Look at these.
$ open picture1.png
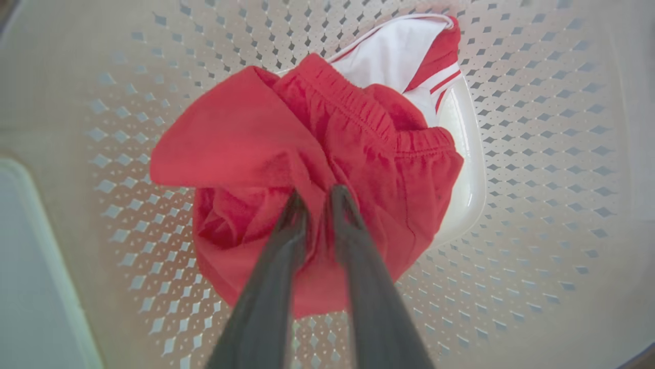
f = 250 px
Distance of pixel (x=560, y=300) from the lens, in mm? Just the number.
161
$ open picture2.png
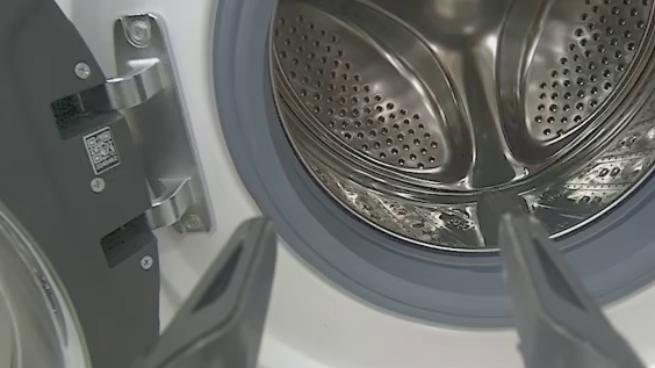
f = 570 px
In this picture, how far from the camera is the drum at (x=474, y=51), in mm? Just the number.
716
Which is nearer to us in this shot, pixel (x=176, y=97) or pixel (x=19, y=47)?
pixel (x=19, y=47)
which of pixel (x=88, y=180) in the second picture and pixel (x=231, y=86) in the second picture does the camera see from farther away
pixel (x=231, y=86) in the second picture
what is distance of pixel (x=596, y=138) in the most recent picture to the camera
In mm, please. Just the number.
730
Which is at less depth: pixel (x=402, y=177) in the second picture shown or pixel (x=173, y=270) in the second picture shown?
pixel (x=173, y=270) in the second picture shown
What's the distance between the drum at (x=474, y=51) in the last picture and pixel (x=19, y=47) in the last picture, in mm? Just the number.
557
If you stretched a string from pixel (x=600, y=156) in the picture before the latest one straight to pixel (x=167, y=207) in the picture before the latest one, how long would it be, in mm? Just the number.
287
